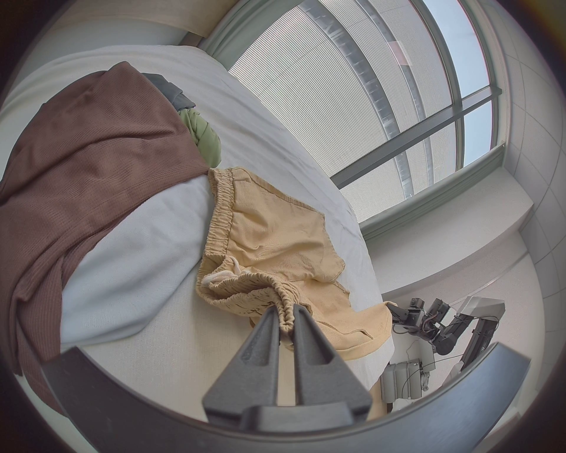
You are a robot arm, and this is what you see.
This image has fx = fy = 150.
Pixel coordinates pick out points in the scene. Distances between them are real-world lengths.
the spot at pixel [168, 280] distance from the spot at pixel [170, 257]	2.4 centimeters
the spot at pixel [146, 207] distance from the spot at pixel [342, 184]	156.9 centimeters
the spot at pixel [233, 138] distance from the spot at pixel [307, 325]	43.0 centimeters
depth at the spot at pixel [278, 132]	73.5 centimeters
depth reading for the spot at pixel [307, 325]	7.1 centimeters
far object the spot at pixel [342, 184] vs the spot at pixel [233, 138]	the spot at pixel [342, 184]
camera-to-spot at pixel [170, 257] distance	13.7 centimeters
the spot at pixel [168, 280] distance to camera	13.2 centimeters
